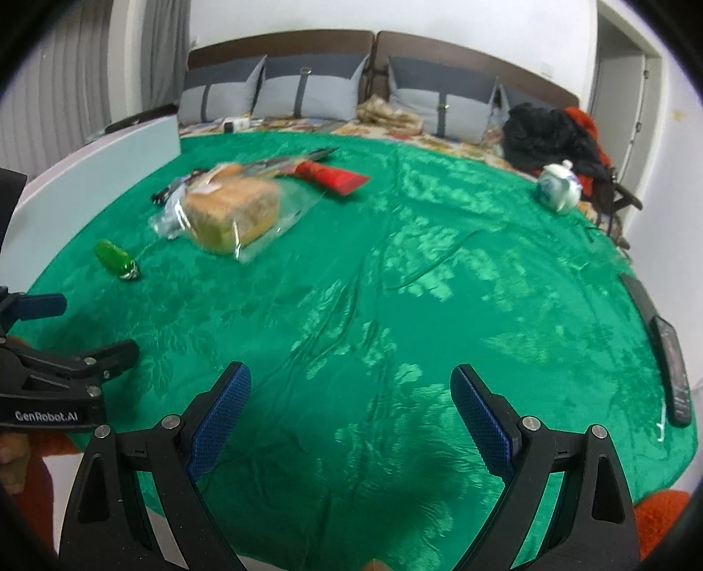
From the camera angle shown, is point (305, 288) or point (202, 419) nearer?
point (202, 419)

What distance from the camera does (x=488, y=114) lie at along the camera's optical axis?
1.011 m

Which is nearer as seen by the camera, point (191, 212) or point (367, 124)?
point (191, 212)

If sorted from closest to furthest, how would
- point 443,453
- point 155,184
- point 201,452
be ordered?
point 201,452
point 443,453
point 155,184

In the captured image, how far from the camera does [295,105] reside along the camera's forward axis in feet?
3.617

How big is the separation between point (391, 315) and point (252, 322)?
0.311 ft

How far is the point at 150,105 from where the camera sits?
1.154 meters

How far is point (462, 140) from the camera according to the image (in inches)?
43.62

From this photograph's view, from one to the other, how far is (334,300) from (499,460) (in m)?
0.150

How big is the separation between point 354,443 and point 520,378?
0.122m

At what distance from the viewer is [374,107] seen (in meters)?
1.066

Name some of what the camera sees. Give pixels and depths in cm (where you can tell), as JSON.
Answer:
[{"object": "black phone", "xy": [669, 364]}, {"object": "white teapot", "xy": [558, 186], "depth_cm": 36.3}]

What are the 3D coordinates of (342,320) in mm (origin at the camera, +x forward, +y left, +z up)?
(180, 4, -20)

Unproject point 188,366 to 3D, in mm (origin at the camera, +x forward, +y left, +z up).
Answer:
(142, 98, -47)

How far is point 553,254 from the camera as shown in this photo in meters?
0.278

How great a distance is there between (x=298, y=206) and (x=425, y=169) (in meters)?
0.312

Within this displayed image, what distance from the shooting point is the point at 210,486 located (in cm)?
9.4

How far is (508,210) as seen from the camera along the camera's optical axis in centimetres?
35.6
